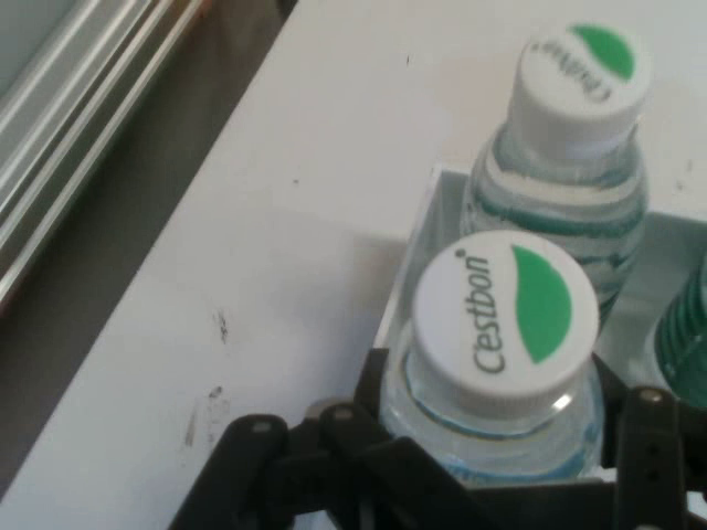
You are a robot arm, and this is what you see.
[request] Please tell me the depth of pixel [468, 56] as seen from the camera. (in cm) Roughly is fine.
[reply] 42 cm
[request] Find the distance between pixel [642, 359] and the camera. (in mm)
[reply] 312 mm
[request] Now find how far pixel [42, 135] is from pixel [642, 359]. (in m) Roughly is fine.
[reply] 0.42 m
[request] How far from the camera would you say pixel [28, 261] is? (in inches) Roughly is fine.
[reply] 19 in
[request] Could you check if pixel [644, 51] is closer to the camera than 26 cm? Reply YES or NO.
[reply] YES
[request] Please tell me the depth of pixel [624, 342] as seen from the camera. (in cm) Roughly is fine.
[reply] 32 cm
